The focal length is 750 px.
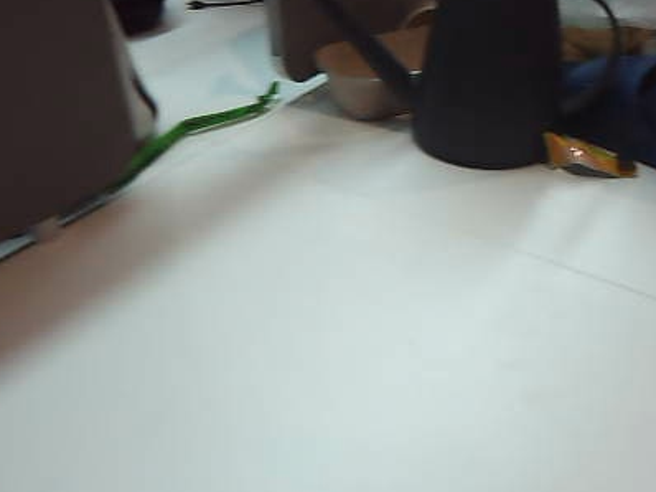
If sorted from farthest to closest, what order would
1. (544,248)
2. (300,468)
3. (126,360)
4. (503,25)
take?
(503,25)
(544,248)
(126,360)
(300,468)

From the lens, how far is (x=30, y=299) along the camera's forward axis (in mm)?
572

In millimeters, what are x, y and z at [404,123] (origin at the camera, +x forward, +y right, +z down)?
(802, 82, -130)

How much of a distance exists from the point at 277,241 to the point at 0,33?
242mm

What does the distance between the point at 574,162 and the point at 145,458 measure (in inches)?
18.47

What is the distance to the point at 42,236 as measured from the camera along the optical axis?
63.8cm

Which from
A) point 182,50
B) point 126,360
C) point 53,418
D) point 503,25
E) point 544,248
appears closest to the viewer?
point 53,418

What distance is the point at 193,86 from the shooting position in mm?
891

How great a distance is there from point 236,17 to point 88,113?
50.7 cm

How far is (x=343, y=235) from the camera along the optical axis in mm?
630

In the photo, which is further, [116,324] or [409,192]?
[409,192]

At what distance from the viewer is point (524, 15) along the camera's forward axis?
25.61 inches

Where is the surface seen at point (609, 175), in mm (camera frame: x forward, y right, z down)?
(694, 264, -66)

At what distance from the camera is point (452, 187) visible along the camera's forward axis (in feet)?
2.265

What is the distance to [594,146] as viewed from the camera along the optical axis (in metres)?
0.731

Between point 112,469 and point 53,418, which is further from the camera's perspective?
point 53,418

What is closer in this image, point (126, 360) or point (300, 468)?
point (300, 468)

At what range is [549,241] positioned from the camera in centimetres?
61.3

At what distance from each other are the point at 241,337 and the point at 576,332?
237 mm

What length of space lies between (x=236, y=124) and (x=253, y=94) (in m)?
0.078

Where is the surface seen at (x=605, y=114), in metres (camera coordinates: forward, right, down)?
(0.718, 0.268, -0.126)

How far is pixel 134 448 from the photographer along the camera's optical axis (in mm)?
449

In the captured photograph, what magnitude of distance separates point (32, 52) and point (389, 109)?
365 mm
